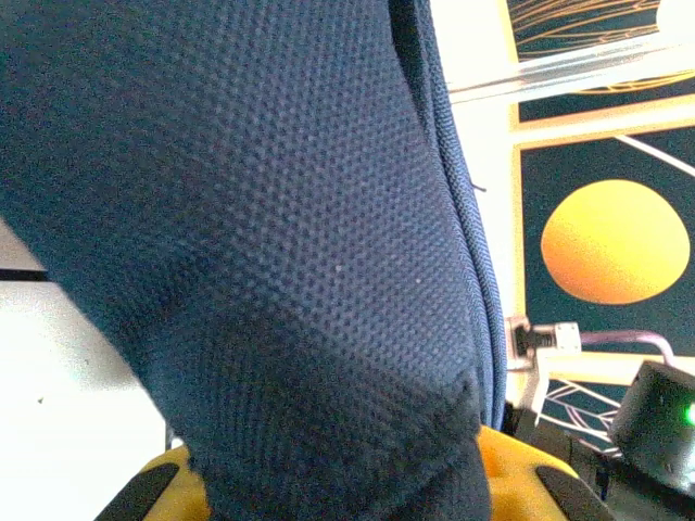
### What is the depth value of the point at (604, 460)? A rough figure will do.
11 in

### Estimate, in the real 3D scene, the distance from the point at (601, 239) to the point at (483, 41). A rough figure will do.
13 in

### Guess how far the point at (601, 239) is from the lens. A rough figure will do.
24 in

